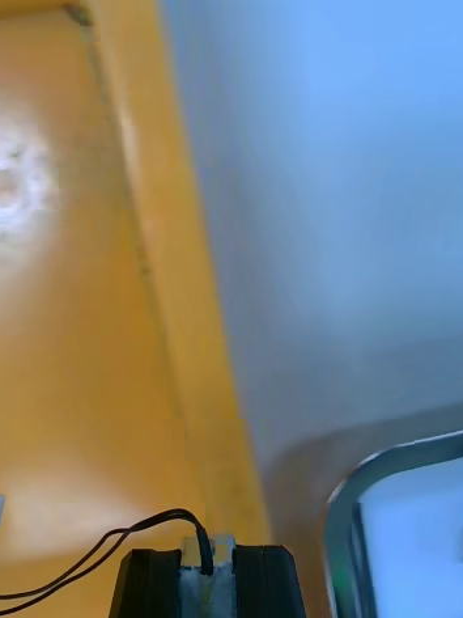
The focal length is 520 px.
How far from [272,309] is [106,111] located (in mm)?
99

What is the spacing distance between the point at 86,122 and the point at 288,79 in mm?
76

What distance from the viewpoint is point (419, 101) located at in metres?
0.201

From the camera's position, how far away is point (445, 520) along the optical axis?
0.245 meters

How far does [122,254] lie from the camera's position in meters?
0.200

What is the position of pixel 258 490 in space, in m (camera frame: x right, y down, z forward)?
(0.008, 0.056, 0.158)

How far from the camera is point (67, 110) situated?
0.611ft

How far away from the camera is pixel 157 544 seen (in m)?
0.232

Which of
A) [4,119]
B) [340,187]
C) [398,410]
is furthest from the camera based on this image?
[398,410]

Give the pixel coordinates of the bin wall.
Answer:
(182, 310)

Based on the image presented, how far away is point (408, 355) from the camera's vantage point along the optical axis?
22.5 cm

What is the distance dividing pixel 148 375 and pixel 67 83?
11.5 cm

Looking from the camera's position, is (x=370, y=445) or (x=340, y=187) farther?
(x=370, y=445)

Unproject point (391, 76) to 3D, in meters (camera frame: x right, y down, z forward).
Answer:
(0.060, -0.088, 0.198)

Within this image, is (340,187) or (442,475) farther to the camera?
(442,475)

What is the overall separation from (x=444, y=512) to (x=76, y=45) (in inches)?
10.01

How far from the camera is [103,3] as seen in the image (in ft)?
0.403

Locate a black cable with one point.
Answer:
(52, 587)

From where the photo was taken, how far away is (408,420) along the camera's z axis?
233mm
